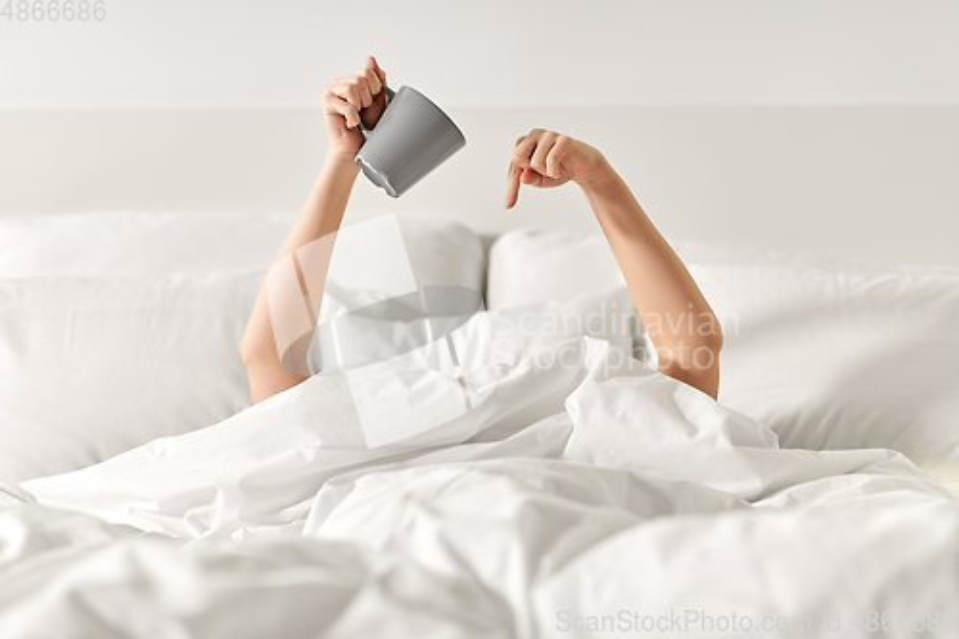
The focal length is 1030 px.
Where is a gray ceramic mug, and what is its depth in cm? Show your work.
Location: (407, 141)
Opposite edges: (373, 181), (436, 106)
Apparent size = sqrt((436 - 373)^2 + (181 - 106)^2) = 98 px
True size ≈ 10.0 cm
Distance from the camera = focal length * true size / apparent size = 1030 * 10.0 / 98 = 105.1 cm
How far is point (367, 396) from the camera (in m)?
1.100
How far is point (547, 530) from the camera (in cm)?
80.9
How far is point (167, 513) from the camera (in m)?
1.066
